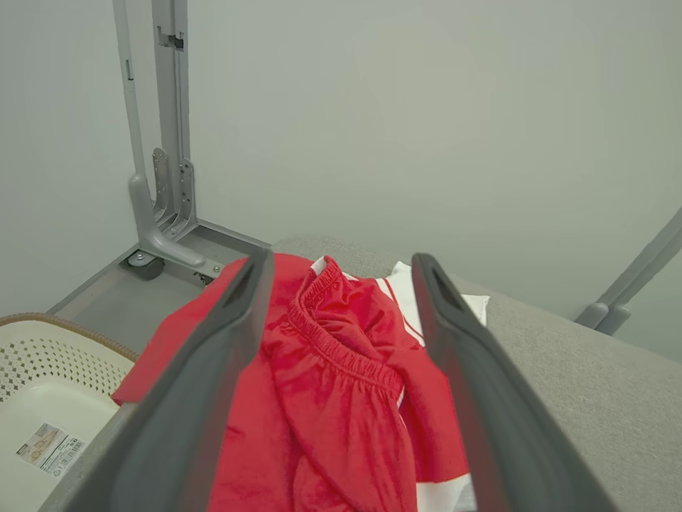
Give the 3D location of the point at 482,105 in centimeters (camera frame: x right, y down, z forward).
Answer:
(22.7, -24.1, 55.1)

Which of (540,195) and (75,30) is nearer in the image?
(75,30)

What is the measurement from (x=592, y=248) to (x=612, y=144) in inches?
7.65

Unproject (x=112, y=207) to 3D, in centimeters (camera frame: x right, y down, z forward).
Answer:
(-41.8, -8.9, 61.2)

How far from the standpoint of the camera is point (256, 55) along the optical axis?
58.4 centimetres

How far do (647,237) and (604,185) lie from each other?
134 mm

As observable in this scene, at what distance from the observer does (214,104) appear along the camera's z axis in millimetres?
654

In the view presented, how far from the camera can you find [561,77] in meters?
0.51

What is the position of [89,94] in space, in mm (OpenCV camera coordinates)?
(-372, -240, 483)

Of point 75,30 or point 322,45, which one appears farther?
point 322,45

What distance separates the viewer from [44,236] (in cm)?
50.1

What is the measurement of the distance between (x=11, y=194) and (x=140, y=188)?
22.1cm

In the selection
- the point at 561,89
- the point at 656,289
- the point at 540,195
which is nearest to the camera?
the point at 561,89

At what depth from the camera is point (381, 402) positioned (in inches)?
8.91

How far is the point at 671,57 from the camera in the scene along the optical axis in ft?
1.50

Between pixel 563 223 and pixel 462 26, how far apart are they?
0.38m

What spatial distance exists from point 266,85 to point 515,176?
46.7 centimetres

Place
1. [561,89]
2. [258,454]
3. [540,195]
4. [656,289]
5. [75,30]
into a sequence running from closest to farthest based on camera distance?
1. [258,454]
2. [75,30]
3. [561,89]
4. [540,195]
5. [656,289]

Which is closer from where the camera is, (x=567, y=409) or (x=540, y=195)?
(x=567, y=409)

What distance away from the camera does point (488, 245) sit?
69.0cm

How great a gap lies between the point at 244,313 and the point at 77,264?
667 mm

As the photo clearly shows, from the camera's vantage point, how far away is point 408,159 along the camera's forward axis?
629 millimetres

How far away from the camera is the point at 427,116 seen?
22.85 inches
